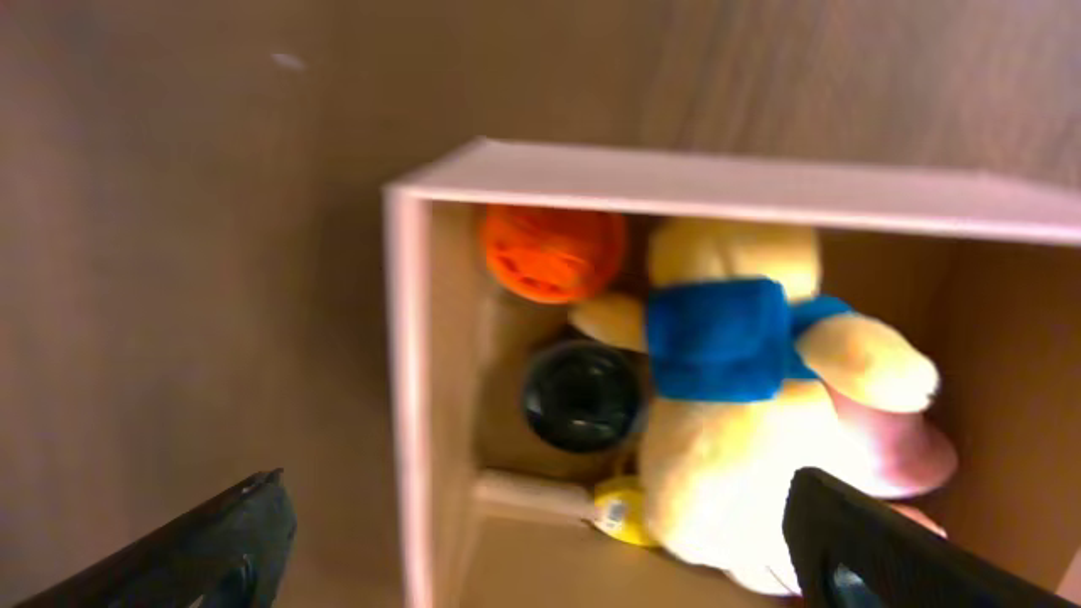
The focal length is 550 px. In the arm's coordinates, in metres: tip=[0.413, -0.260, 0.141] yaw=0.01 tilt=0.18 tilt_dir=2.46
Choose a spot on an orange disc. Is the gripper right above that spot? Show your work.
Orange disc: pixel (553, 247)
Going straight down, the gripper lands at: (583, 302)
Offset right in the picture ≈ -0.011 m
Offset up in the picture ≈ 0.020 m
Picture right, in the arm's axes = (cos(yaw), sin(yaw)) = (cos(0.01), sin(0.01)) = (1.000, 0.010)
Picture up, in the arm's axes = (-sin(yaw), cos(yaw)) = (-0.010, 1.000)
Move = offset right × picture right + offset up × picture up = -0.011 × (1.000, 0.010) + 0.020 × (-0.010, 1.000) = (-0.011, 0.020) m
Goal = tip + move = (0.413, -0.260) + (-0.011, 0.020) = (0.402, -0.240) m
Distance to move = √((-0.011)² + 0.020²) = 0.023 m
Lined up (within 0.02 m)? 0.023 ≥ 0.02, so no
